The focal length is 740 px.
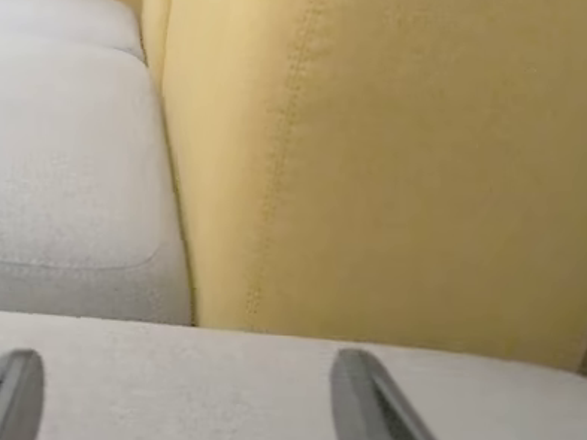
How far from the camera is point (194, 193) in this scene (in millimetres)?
715

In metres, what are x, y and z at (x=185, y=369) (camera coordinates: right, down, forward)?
(-0.056, 0.078, 0.379)

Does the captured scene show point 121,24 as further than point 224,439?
Yes

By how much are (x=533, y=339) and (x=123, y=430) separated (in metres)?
0.393

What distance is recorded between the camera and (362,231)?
0.540 metres

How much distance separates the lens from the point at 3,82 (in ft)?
3.204

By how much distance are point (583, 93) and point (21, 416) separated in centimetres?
50.2

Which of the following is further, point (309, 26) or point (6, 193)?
point (6, 193)

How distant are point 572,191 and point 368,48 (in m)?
0.180

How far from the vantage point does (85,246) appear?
1.986ft

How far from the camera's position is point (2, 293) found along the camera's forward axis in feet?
1.823

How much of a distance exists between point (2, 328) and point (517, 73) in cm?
36.2

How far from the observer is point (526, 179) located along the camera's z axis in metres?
0.543

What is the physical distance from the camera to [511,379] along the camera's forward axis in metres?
0.478

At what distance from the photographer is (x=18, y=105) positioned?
883mm

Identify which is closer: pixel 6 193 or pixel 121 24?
pixel 6 193

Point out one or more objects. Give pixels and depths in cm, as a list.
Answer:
- yellow backrest (432,90): 51.1 cm

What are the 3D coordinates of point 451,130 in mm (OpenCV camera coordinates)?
(103, -58, 522)
